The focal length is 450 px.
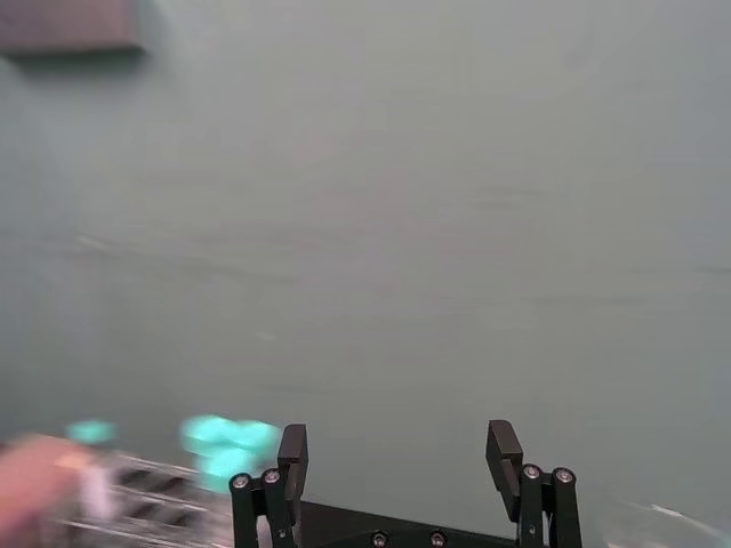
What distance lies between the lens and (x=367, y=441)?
2.360 ft

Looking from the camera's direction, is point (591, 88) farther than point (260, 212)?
No

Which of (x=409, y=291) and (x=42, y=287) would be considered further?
(x=42, y=287)

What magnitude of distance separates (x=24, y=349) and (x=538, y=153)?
0.953 metres

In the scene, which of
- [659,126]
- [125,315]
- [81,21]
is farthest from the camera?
[125,315]

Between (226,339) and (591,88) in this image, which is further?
(226,339)

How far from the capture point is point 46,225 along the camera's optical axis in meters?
0.769

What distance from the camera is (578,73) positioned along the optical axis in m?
0.551

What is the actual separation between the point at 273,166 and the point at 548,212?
0.390 metres

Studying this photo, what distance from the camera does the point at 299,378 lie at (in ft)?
2.367

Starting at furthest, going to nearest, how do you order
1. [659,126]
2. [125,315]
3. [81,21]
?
[125,315], [81,21], [659,126]

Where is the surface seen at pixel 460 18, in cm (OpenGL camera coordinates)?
(12.2, 32.5, -56.5)

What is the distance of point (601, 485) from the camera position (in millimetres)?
653

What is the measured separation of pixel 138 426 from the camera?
32.15 inches

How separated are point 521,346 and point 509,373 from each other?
0.147ft

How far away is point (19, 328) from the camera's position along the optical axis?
83.0cm

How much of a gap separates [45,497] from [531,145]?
24.87 inches

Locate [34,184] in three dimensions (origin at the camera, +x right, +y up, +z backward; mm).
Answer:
(-561, 154, -757)

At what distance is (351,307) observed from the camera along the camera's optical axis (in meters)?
0.678

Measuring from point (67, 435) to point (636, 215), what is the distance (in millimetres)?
1040

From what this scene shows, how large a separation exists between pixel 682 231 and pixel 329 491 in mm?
653

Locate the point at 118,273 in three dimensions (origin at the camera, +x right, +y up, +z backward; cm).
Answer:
(-41.7, 0.3, -75.6)

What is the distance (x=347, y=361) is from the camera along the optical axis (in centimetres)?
69.7
